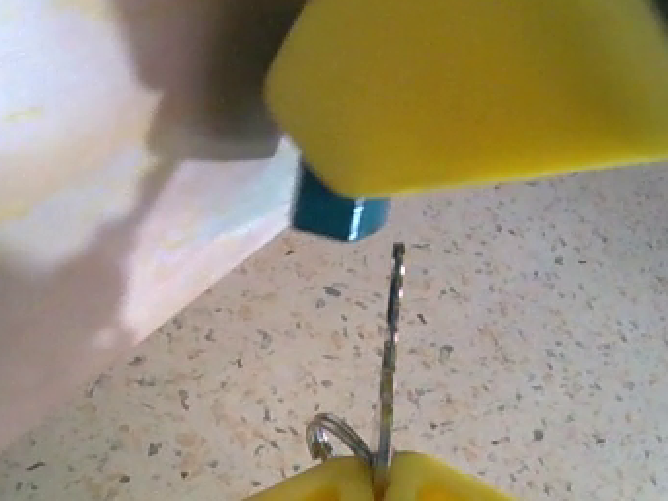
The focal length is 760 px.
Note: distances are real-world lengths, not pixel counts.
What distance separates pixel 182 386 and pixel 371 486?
0.105 meters

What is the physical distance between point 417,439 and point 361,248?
0.058 meters

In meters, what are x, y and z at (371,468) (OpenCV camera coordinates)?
(0.004, 0.025, 0.087)

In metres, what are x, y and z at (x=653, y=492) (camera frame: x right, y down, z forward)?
(0.099, 0.075, 0.231)

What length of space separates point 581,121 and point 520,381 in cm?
18.2

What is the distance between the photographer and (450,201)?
0.257 meters

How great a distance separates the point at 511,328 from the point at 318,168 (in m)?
0.175

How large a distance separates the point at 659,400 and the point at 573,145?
0.730ft

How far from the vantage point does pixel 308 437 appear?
0.187m

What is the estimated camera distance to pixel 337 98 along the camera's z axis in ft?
0.236

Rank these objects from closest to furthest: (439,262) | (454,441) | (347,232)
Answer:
(347,232)
(454,441)
(439,262)

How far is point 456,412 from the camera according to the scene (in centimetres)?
21.3

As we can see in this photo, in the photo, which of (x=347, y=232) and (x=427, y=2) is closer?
(x=427, y=2)

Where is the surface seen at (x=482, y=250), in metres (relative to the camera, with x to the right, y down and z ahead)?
(0.050, 0.000, 0.252)

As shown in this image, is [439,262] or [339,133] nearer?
[339,133]

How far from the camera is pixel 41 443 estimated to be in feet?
0.524

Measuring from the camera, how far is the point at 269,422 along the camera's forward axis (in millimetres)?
185

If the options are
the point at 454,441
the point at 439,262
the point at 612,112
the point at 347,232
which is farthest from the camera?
the point at 439,262

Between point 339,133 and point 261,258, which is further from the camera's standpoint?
point 261,258

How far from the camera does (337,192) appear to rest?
3.10 inches

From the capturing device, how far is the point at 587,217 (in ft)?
0.951

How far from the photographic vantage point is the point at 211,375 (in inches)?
7.26

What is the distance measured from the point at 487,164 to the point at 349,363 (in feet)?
0.470
